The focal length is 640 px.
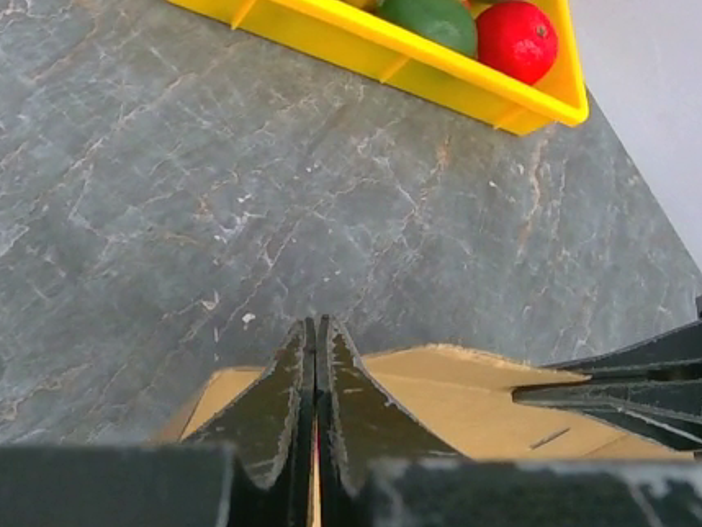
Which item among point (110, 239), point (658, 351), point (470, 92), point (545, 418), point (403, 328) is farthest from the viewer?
point (470, 92)

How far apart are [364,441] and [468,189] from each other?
464mm

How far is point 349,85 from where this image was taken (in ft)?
1.586

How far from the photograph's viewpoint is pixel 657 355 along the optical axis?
0.825 ft

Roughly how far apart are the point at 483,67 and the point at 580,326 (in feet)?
0.775

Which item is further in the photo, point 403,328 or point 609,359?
point 403,328

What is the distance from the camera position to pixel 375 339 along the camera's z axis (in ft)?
1.398

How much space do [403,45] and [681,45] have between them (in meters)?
0.371

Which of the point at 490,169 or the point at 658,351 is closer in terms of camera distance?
the point at 658,351

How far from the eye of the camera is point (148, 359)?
13.21 inches

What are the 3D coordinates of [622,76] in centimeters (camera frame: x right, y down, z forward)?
(29.2, -20.2, 69.7)

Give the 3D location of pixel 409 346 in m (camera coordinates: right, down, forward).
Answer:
(0.040, 0.056, 0.442)

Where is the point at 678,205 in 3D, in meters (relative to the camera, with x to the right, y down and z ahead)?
(0.360, -0.064, 0.718)

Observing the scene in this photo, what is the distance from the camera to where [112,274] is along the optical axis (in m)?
0.337

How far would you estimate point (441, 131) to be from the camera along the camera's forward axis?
0.529 meters

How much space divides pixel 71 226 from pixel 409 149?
0.873ft

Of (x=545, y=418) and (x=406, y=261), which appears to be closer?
(x=545, y=418)

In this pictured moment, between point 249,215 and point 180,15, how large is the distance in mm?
142

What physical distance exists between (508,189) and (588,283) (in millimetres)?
116

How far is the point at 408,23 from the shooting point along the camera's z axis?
47.0 centimetres

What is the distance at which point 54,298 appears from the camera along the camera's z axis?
1.039 feet

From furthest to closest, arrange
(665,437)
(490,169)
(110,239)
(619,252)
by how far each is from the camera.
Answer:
1. (619,252)
2. (490,169)
3. (110,239)
4. (665,437)

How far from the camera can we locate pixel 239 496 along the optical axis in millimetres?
40
